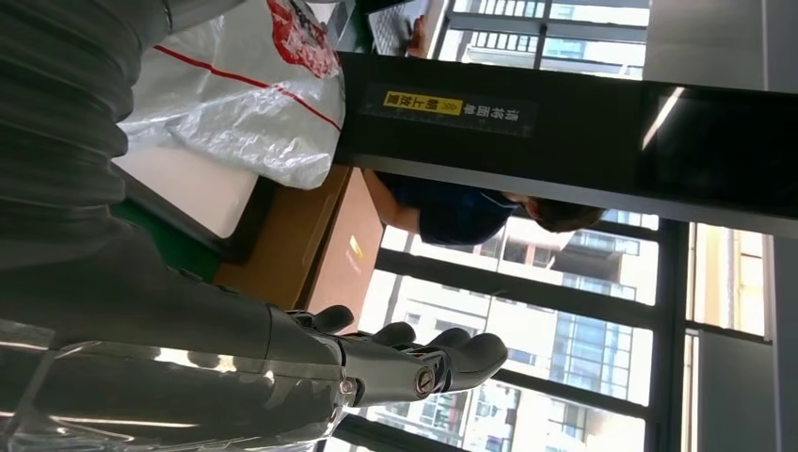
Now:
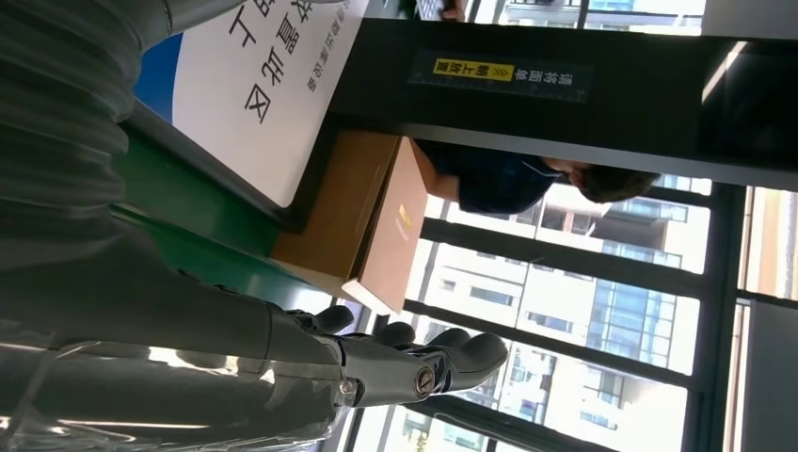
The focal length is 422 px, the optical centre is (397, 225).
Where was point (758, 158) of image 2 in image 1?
[692, 195]
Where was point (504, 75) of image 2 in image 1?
[453, 109]
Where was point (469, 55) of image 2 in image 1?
[419, 89]
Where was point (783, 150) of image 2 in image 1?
[714, 187]
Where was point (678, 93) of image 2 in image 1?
[619, 133]
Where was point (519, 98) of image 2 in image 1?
[468, 132]
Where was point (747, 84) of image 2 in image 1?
[680, 124]
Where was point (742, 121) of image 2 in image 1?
[677, 159]
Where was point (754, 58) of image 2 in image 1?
[684, 101]
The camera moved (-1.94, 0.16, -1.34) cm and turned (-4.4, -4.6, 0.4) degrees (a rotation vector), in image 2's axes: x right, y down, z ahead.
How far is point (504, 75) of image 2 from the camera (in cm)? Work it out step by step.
Same point in image 1: (453, 109)
Lens distortion: small
Corrected for the turn = (453, 109) rotated by (4.4, 4.6, -0.4) degrees = (489, 71)
Shift in x = 489 − 504 = -15 px
Pixels from centre = 489 − 397 = 92 px
Depth = (focal length × move right − pixels from centre × move ahead) / shift = (422 × (-1.94) − 92 × (-1.34)) / (-15) = (-818.68 − (-123.28)) / (-15) = -695.4 / (-15) = 46.4 cm
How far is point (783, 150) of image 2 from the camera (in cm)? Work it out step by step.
Same point in image 1: (714, 187)
Lens distortion: small
Corrected for the turn = (714, 187) rotated by (4.4, 4.6, -0.4) degrees = (774, 148)
Shift in x = 774 − 783 = -9 px, too small to triangulate
Estimated depth ≈ 36.3 cm
